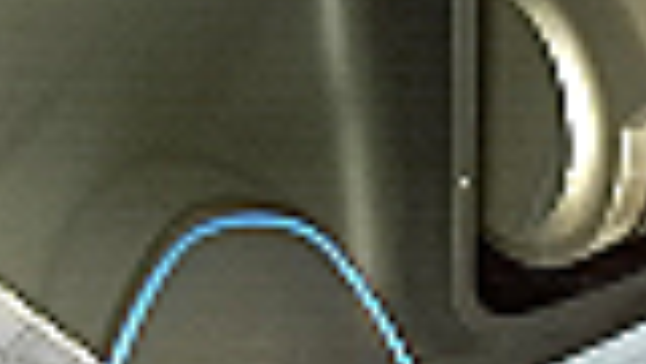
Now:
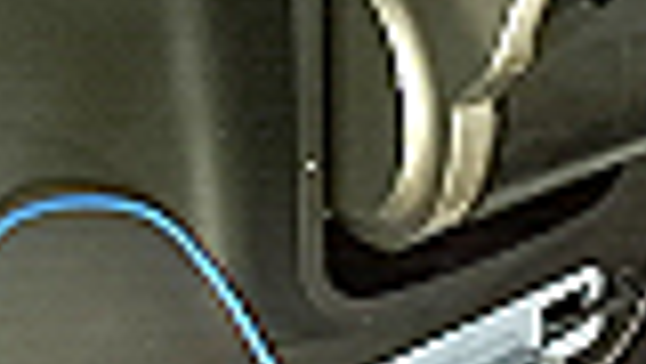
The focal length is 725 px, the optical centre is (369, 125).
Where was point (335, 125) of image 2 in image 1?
[488, 143]
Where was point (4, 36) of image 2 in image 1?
[180, 64]
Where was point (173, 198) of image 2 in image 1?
[326, 214]
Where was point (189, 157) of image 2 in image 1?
[343, 177]
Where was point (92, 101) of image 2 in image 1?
[257, 124]
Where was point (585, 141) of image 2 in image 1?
out of view
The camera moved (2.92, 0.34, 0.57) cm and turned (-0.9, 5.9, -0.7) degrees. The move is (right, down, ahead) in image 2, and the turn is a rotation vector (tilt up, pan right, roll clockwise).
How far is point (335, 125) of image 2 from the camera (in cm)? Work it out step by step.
In image 1: (488, 143)
Lens distortion: small
Without the rotation = (488, 143) rotated by (0.9, -5.9, 0.7) degrees = (412, 132)
Disparity in x = 412 - 335 = 77 px
Pixels from centre = 412 - 369 = 43 px
Depth = (focal length * move right - pixels from centre * move ahead) / disparity = (725 * 2.92 - 43 * 0.57) / 77 = (2117 - 24.51) / 77 = 2092.49 / 77 = 27.2 cm
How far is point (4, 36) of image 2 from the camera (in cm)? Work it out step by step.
In image 1: (180, 64)
Lens distortion: small
Without the rotation = (180, 64) rotated by (0.9, -5.9, 0.7) degrees = (98, 47)
Disparity in x = 98 - 4 = 94 px
Pixels from centre = 98 - 369 = -271 px
Depth = (focal length * move right - pixels from centre * move ahead) / disparity = (725 * 2.92 - (-271) * 0.57) / 94 = (2117 - (-154.47)) / 94 = 2271.47 / 94 = 24.2 cm
